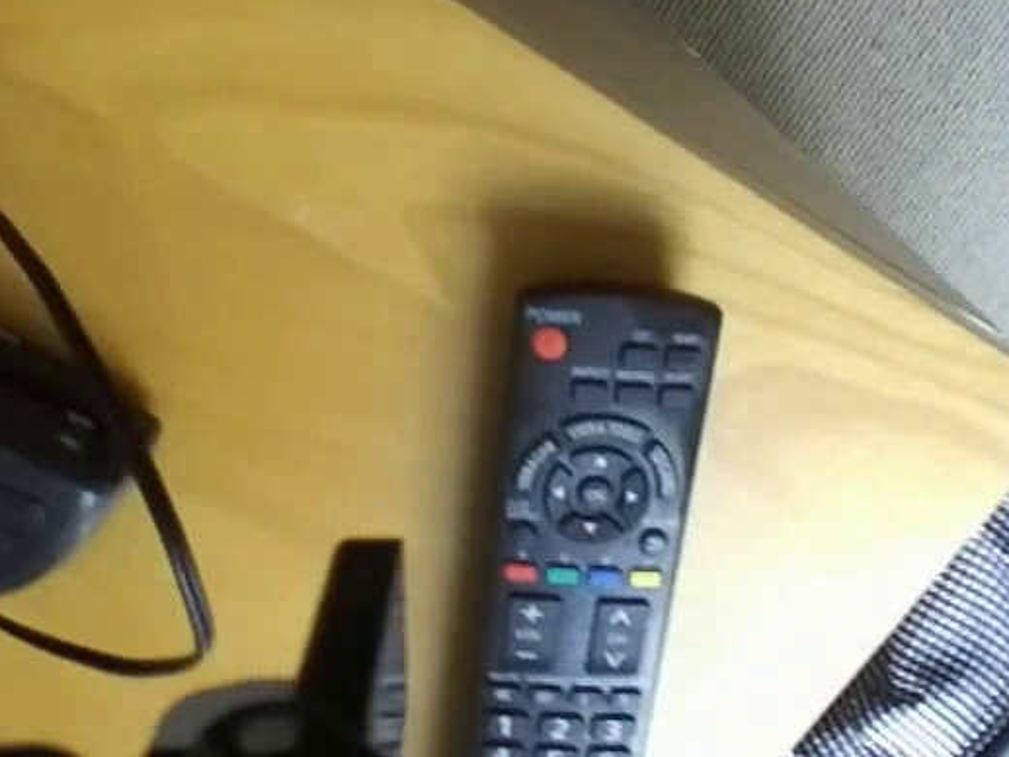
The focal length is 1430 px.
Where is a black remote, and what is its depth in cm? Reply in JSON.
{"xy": [615, 344], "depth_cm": 33.9}
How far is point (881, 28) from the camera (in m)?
1.08
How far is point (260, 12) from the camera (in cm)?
32.5
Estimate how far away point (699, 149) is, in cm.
35.2
